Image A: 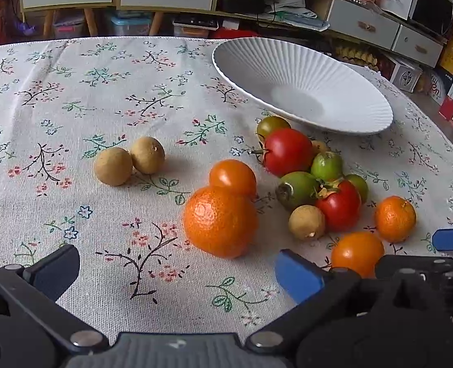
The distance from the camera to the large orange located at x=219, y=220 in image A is 15.7 cm.
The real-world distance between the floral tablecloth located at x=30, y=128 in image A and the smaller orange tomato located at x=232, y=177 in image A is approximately 17.7 cm.
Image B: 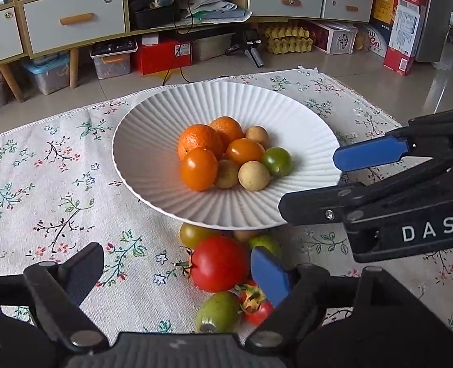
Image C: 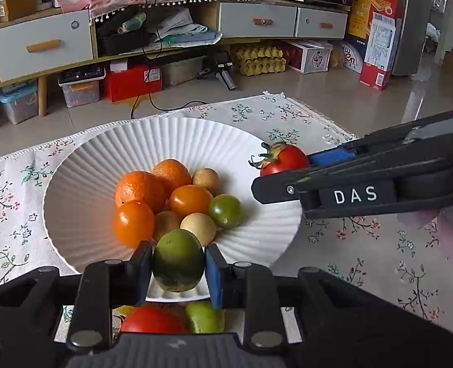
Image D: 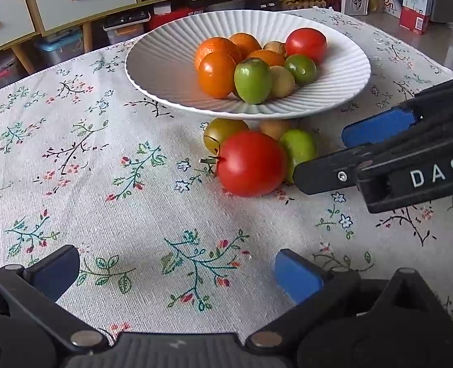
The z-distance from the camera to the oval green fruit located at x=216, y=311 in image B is 17.6 cm.
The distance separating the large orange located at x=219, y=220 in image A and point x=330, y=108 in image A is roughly 25.1 cm.
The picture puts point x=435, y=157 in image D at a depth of 8.3 cm.
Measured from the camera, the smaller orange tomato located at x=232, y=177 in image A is 19.4 cm away.
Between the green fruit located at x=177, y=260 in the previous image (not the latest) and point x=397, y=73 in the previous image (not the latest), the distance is 223.7 cm.
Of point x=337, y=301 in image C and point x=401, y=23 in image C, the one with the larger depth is point x=401, y=23 in image C.
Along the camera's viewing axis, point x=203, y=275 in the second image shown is 19.5 cm out.
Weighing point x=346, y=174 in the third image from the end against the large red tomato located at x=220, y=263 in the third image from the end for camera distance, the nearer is the large red tomato located at x=220, y=263 in the third image from the end.
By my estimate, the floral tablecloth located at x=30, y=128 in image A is 22.0 cm from the camera.
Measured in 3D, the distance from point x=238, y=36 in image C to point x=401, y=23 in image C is 118.8 cm.
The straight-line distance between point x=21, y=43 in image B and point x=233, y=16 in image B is 84.6 cm.
